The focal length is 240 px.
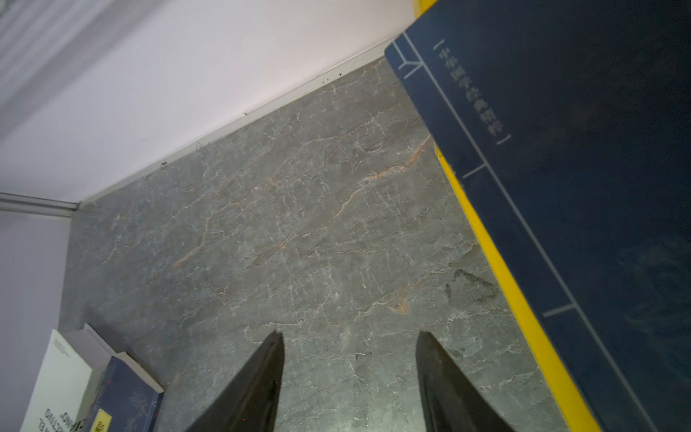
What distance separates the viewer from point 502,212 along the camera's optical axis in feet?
0.284

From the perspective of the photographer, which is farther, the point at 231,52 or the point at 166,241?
the point at 166,241

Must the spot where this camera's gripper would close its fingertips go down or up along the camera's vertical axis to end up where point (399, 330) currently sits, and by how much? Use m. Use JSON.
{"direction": "down", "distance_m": 0.077}

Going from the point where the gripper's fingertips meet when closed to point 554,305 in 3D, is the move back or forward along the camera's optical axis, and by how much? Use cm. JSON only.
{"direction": "back", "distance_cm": 1.7}

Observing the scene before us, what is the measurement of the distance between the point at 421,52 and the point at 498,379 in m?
0.270

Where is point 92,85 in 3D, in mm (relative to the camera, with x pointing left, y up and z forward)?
(369, 165, 347)

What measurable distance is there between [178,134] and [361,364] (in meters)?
0.488

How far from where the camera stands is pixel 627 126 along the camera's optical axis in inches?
2.70

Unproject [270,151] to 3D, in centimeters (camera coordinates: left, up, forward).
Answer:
(12.6, 8.5, 38.9)

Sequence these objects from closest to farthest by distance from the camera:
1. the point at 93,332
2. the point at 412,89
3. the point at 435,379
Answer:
the point at 435,379, the point at 412,89, the point at 93,332

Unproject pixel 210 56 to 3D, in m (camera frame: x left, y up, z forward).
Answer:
(0.192, 0.196, 0.335)

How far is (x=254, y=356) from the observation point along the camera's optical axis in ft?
0.270

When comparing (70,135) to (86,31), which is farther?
(70,135)

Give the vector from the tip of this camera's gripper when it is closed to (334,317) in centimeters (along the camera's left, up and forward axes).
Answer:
(1.7, -7.6, 20.6)

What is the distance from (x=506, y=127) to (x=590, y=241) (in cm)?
4.2

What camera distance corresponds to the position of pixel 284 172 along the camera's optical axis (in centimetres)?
37.0

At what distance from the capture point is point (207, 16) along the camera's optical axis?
0.950 feet

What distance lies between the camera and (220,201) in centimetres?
41.4

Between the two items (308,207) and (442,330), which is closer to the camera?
(442,330)

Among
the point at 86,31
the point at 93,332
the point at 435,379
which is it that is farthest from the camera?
the point at 93,332

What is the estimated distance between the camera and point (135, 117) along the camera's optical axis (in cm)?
41.3

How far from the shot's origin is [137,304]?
17.94 inches

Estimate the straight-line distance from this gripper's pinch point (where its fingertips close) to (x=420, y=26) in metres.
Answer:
0.130

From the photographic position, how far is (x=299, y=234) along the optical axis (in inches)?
13.40

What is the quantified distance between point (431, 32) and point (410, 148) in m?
0.200

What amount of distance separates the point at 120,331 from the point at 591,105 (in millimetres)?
689

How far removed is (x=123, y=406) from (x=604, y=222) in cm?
64.1
